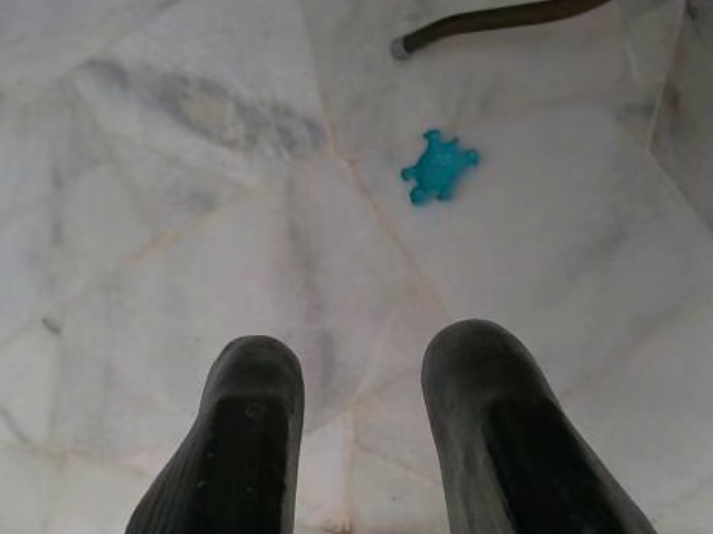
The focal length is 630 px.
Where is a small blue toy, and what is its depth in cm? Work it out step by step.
Position in the image: (439, 166)
Opposite edges: (415, 206), (457, 139)
Apparent span = √((457 - 415)² + (206 - 139)²) = 79 px
Physical span ≈ 9.6 cm
Depth = focal length × physical span / apparent span = 630 × 9.6 / 79 = 76.6 cm
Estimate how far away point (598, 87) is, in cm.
78.0
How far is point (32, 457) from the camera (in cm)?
81.7
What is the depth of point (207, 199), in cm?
82.2
